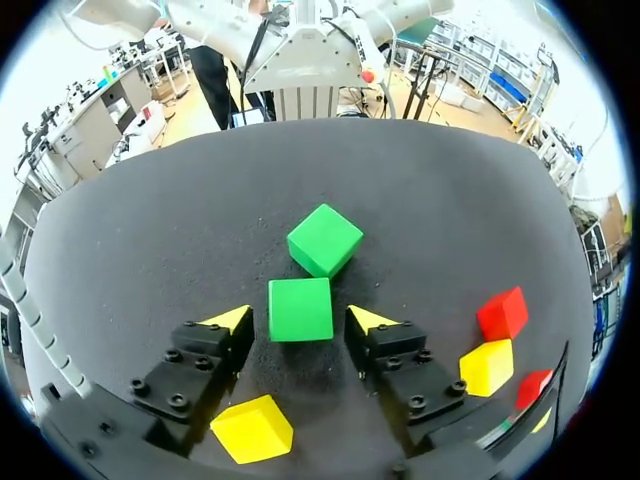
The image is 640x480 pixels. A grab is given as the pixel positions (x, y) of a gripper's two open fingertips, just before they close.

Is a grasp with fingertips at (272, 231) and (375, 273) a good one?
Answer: Yes

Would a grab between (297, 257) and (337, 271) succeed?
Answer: No

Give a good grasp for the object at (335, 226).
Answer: [[268, 266], [350, 294]]

